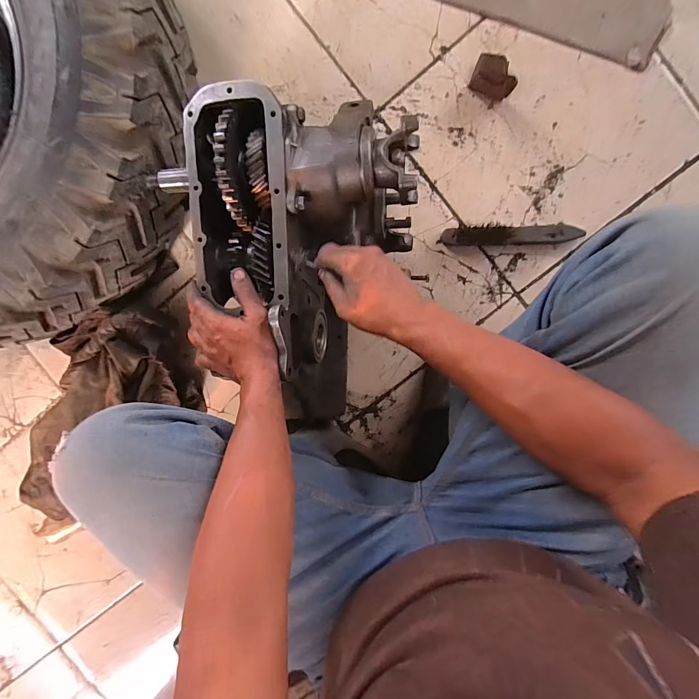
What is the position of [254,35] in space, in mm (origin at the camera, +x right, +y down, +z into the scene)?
(-167, -550, 631)

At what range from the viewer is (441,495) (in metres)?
0.407

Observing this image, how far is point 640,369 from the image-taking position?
30.4 cm

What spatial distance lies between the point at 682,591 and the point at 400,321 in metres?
0.270

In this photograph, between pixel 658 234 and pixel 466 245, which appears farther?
pixel 466 245

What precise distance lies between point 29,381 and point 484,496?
2.834ft

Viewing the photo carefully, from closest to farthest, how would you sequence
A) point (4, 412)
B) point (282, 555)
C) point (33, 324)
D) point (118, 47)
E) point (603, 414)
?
point (603, 414)
point (282, 555)
point (118, 47)
point (33, 324)
point (4, 412)

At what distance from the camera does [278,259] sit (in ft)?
1.427

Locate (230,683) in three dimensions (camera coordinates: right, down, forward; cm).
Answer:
(-7.5, 21.2, 22.9)

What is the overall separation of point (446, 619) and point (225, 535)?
0.180 m

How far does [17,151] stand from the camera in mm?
462

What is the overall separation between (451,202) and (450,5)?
12.68 inches

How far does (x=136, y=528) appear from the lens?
330mm

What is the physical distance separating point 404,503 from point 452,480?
0.071 m

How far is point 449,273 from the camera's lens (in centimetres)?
64.6

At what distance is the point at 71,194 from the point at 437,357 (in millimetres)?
514

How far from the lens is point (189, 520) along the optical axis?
1.119 feet

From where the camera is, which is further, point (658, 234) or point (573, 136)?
point (573, 136)

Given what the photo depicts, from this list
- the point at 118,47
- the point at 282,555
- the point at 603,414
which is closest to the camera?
the point at 603,414

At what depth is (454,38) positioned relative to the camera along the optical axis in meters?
0.605

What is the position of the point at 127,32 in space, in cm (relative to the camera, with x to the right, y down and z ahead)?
(-28.1, -40.1, 45.5)

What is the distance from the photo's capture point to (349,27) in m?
0.615

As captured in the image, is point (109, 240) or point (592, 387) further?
point (109, 240)
